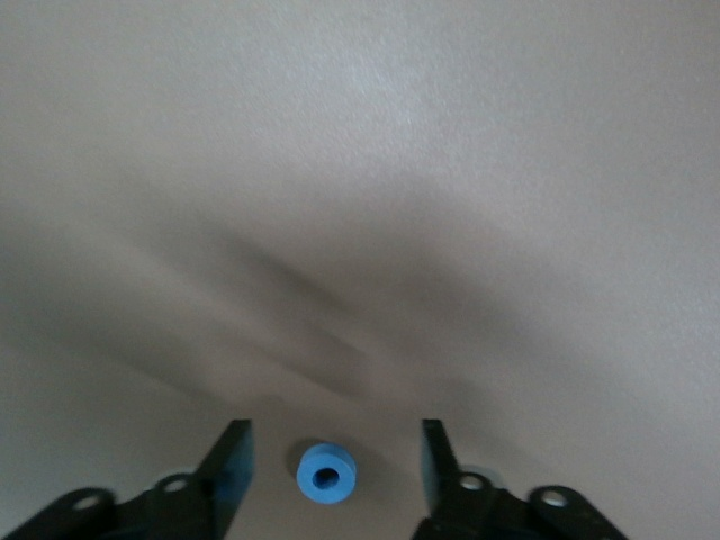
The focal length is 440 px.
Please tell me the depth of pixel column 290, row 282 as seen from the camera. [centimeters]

17.5

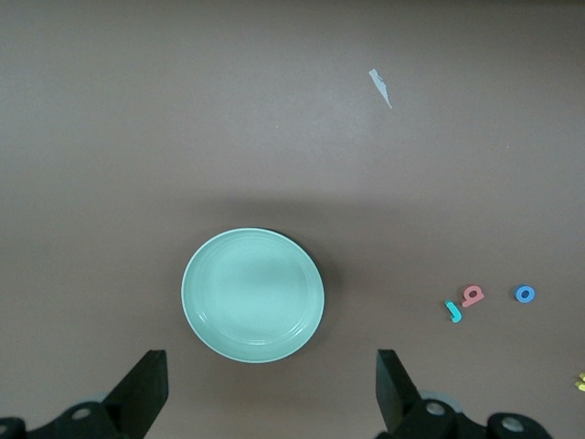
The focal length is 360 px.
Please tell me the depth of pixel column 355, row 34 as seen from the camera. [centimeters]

44.6

